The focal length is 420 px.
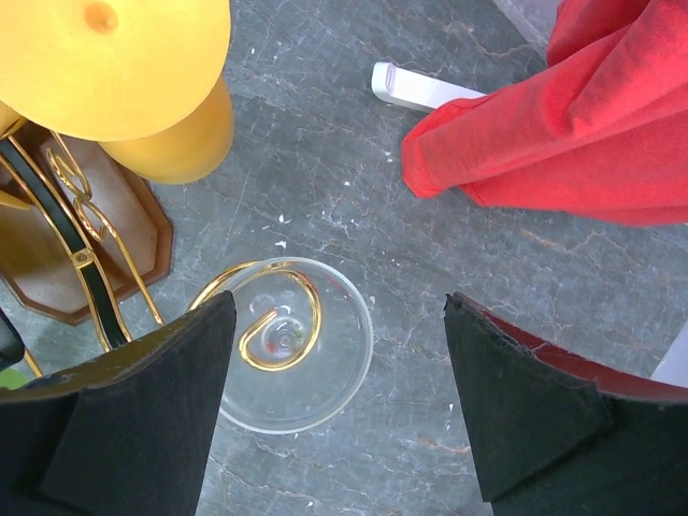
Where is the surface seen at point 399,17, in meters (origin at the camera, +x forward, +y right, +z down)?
(0.426, 0.057, -0.247)

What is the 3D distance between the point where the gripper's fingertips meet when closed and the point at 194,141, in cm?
12.4

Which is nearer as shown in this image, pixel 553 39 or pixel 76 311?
pixel 553 39

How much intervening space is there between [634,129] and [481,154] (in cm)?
9.5

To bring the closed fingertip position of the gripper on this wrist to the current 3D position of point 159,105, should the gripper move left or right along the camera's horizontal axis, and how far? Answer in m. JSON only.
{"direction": "left", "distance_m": 0.057}

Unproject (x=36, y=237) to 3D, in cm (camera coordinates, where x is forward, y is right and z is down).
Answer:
(34.5, -25.6, -1.9)

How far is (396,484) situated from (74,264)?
394 mm

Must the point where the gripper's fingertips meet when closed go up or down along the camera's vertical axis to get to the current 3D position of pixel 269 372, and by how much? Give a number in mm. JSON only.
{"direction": "down", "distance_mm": 29}

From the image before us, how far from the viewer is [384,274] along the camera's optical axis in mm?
444

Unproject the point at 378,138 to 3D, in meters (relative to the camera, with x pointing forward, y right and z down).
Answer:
(0.430, 0.036, -0.124)

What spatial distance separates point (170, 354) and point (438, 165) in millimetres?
299

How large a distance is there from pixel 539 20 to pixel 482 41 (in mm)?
61

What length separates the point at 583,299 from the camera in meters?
0.517

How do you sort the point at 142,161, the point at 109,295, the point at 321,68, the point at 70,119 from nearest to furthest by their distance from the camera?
the point at 70,119 → the point at 142,161 → the point at 109,295 → the point at 321,68

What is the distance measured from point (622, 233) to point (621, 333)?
13.0 centimetres

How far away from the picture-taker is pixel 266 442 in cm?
42.5

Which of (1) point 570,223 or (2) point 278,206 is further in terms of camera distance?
(1) point 570,223

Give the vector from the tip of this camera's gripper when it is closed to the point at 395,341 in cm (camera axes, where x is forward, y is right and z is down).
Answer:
(30.4, 5.7, 7.2)

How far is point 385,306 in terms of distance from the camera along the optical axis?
44.8cm

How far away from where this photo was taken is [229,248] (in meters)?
0.400

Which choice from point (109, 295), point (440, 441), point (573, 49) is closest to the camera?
point (573, 49)

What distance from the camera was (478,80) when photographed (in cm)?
45.5

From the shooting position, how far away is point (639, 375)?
552 millimetres

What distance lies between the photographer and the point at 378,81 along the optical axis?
1.310 feet

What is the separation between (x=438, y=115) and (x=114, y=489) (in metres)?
0.400

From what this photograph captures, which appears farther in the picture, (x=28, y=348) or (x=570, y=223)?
(x=570, y=223)

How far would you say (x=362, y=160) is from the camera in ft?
1.404
